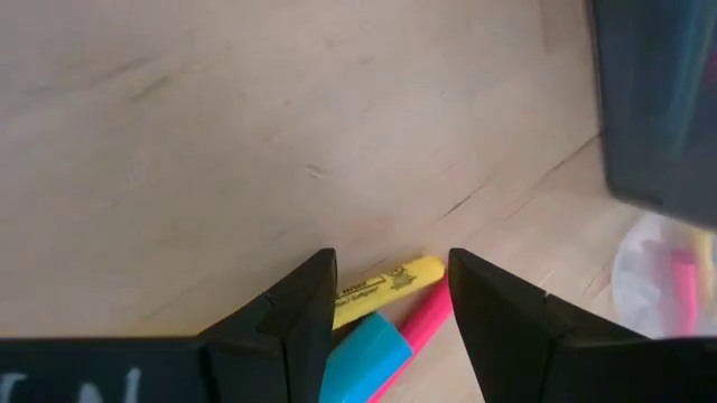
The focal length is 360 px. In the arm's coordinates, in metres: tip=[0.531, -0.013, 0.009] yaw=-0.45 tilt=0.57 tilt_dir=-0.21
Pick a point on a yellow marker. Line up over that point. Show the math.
Yellow marker: pixel (376, 291)
Where the gripper would land: (390, 265)
Gap right in the picture: about -0.007 m
Gap up in the picture: about -0.006 m
Picture right, in the arm's axes = (cos(yaw), sin(yaw)) = (cos(-0.45), sin(-0.45)) = (0.900, -0.435)
Picture up, in the arm's axes = (-sin(yaw), cos(yaw)) = (0.435, 0.900)
Move = gap right * picture right + gap up * picture up = -0.007 * (0.900, -0.435) + (-0.006) * (0.435, 0.900) = (-0.009, -0.002) m
Goal = tip + move = (0.531, -0.013) + (-0.009, -0.002) = (0.522, -0.015) m
Length of the move = sqrt((-0.009)^2 + (-0.002)^2) = 0.009 m
Lined up to begin with (within 0.02 m)? 0.009 < 0.02, so yes
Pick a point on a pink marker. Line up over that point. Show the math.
Pink marker: pixel (434, 311)
Where the gripper would land: (390, 265)
Gap right in the picture: about 0.018 m
Gap up in the picture: about -0.020 m
Picture right, in the arm's axes = (cos(yaw), sin(yaw)) = (cos(-0.45), sin(-0.45)) = (0.900, -0.435)
Picture up, in the arm's axes = (-sin(yaw), cos(yaw)) = (0.435, 0.900)
Move = gap right * picture right + gap up * picture up = 0.018 * (0.900, -0.435) + (-0.020) * (0.435, 0.900) = (0.007, -0.026) m
Goal = tip + move = (0.531, -0.013) + (0.007, -0.026) = (0.538, -0.039) m
Length of the move = sqrt(0.007^2 + (-0.026)^2) = 0.027 m
Lined up to begin with (within 0.02 m)? 0.027 >= 0.02, so no
